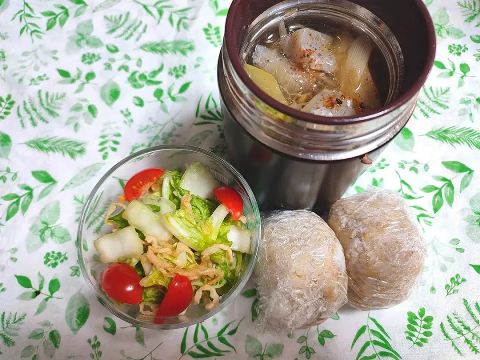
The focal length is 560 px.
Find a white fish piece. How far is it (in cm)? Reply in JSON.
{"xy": [283, 70], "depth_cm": 28.0}
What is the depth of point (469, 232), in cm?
33.8
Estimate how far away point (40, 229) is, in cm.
33.1
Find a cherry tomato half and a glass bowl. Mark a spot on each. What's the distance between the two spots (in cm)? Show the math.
Cherry tomato half: at (175, 298), depth ≈ 28.1 cm
Glass bowl: at (111, 194), depth ≈ 32.5 cm
Gap across the image ≈ 6.6 cm
Depth gap = 32.5 - 28.1 = 4.4 cm
Straight-line distance = √(gap across the image² + depth gap²) = √(6.6² + 4.4²) = 7.9 cm
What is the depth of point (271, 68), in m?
0.281
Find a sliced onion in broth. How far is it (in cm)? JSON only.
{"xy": [355, 63], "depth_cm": 28.2}
